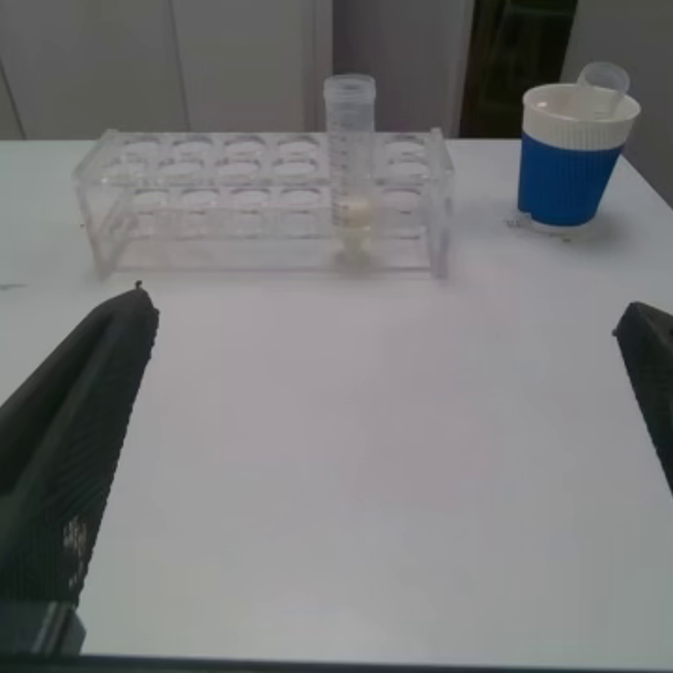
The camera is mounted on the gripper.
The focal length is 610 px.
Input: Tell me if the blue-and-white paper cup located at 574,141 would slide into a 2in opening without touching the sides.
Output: nope
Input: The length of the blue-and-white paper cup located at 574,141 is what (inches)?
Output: 4in
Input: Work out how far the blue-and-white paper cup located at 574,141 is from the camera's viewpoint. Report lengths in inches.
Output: 16in
